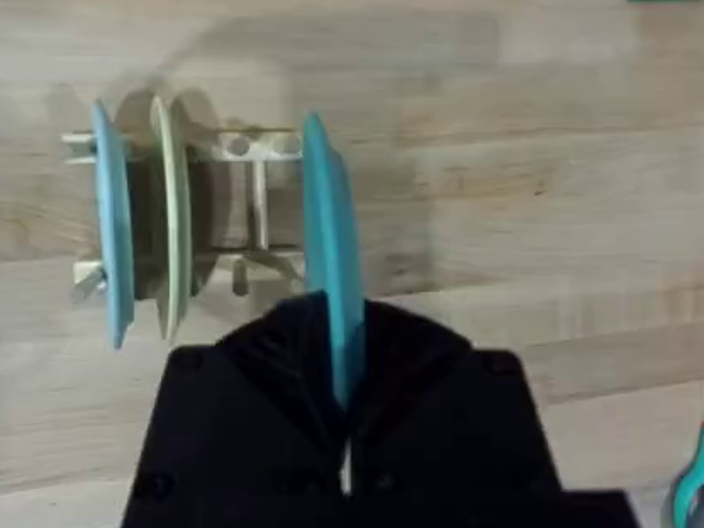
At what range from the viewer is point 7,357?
1.133ft

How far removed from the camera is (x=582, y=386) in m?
0.437

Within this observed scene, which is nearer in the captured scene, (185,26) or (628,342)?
(185,26)

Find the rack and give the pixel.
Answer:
[195, 211]

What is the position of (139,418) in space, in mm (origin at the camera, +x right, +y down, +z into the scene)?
(-127, 93, 369)

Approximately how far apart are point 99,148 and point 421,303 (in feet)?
0.721

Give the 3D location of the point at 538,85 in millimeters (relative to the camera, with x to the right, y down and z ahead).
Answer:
(116, -111, 391)

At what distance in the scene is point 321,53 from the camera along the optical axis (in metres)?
0.357

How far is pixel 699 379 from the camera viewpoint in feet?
1.506

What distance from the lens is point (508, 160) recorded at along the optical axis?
39.5 cm

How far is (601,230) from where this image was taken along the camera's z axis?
1.372 ft

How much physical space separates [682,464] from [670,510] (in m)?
0.037

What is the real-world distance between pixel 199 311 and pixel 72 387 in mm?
85

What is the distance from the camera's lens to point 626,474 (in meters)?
0.460

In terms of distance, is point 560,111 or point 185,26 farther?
point 560,111

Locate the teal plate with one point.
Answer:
(329, 252)

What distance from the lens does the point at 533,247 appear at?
40.9cm

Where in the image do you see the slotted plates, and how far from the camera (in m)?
(114,221), 0.245 m

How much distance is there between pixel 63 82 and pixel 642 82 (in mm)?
351

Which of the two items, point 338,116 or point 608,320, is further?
point 608,320
